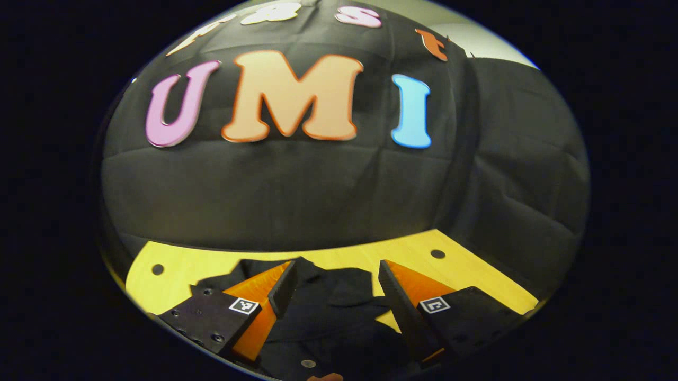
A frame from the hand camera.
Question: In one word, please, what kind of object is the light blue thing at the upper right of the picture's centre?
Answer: Letter

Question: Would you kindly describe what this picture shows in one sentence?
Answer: A wide-angle view from a gripper shows its two orange and black fingers in front of a dark cloth with colourful letters on it, with a yellow panel near the bottom.

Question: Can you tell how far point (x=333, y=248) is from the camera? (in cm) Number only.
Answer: 46.4

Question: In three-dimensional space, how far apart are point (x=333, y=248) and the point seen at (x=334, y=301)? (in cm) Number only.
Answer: 21.5

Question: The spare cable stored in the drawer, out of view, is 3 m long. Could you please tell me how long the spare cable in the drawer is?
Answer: It is 3 m long.

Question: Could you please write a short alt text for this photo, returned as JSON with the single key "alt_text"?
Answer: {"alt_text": "Fisheye view of colourful letters on black cloth, with two gripper fingers in the foreground"}

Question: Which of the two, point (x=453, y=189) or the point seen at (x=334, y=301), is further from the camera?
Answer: point (x=453, y=189)

